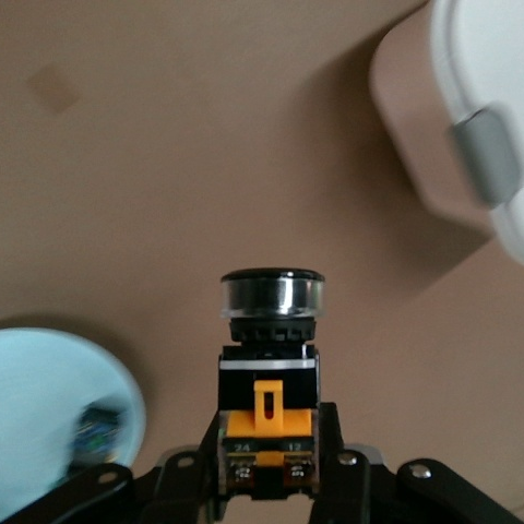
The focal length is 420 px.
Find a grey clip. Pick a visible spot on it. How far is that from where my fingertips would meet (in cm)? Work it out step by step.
Where the fingertips would meet: at (278, 426), depth: about 16.4 cm
Grey clip: at (485, 159), depth: about 27.6 cm
Forward = object depth - fingertip depth = 27.6 - 16.4 = 11.2 cm
Right of the fingertips: about 12.9 cm
Down from the fingertips: about -13.2 cm
Straight-line distance = sqrt(forward^2 + right^2 + down^2) = sqrt(11.2^2 + 12.9^2 + (-13.2)^2) = 21.6 cm
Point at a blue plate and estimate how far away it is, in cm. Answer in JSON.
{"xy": [19, 403], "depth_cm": 35.6}
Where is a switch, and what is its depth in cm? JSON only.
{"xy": [271, 316], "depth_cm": 12.1}
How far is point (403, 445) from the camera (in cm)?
52.3
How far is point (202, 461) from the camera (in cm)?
11.8
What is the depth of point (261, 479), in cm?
11.8
